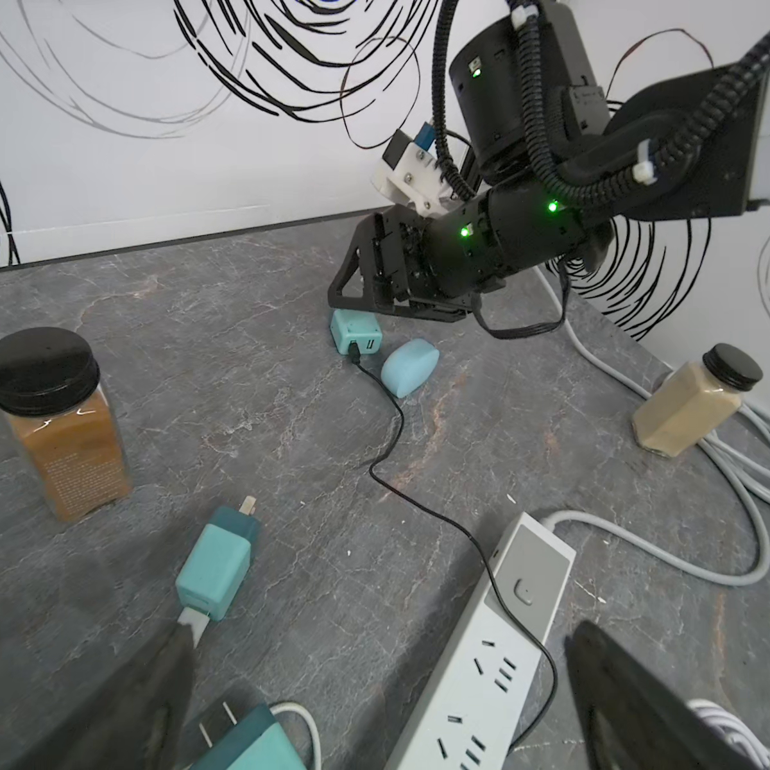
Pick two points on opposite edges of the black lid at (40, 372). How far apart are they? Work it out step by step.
Real size ≈ 4.2 cm
Opposite edges: (25, 329), (55, 413)
Apparent size = √((55 - 25)² + (413 - 329)²) = 89 px
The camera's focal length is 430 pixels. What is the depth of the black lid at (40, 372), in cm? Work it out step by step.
Distance = focal length · real size / apparent size = 430 · 4.2 / 89 = 20.3 cm
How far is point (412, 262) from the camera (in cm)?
30.3
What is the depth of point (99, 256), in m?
0.409
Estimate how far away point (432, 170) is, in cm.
31.2
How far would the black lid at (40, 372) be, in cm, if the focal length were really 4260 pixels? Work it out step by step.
Distance = focal length · real size / apparent size = 4260 · 4.2 / 89 = 201.0 cm
